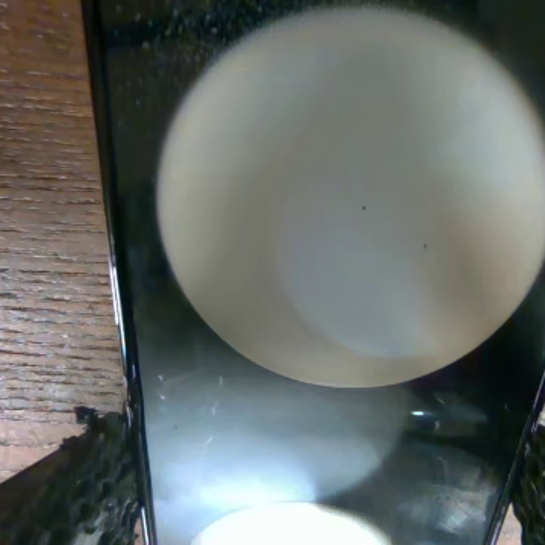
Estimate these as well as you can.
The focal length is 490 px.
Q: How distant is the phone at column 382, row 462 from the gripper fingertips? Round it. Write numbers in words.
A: One centimetre.
